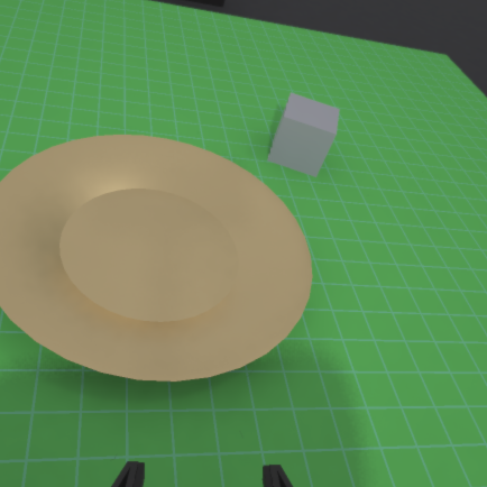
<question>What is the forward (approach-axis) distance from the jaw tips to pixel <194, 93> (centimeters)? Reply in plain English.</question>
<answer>The axial distance from the jaws to pixel <194, 93> is 28.0 cm.</answer>
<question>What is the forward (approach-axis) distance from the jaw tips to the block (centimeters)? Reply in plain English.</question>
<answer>The axial distance from the jaws to the block is 21.3 cm.</answer>
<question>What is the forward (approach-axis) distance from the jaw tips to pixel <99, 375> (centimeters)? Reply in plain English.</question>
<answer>The axial distance from the jaws to pixel <99, 375> is 7.6 cm.</answer>
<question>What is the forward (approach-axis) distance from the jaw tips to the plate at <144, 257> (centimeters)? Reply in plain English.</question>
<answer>The axial distance from the jaws to the plate is 12.8 cm.</answer>
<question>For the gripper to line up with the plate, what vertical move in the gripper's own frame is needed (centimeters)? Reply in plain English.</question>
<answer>From the hand camera's perspective, the plate is offset from the gripper centerline by 2.1 cm up.</answer>
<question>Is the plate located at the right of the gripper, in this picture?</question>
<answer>No</answer>
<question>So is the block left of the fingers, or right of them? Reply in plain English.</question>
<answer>To bring the tool in line with the block, nudge it right.</answer>
